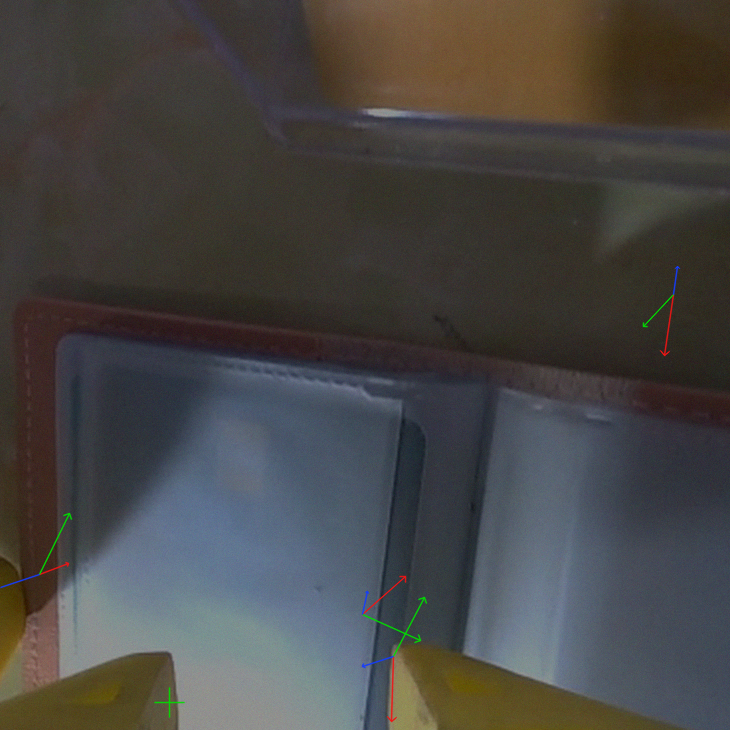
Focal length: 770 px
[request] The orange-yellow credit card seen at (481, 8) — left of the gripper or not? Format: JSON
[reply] {"result": false}
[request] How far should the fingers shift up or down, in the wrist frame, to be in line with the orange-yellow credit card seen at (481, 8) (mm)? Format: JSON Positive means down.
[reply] {"down_mm": -75}
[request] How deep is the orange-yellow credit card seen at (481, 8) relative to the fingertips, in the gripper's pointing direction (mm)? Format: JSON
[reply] {"result_mm": 41}
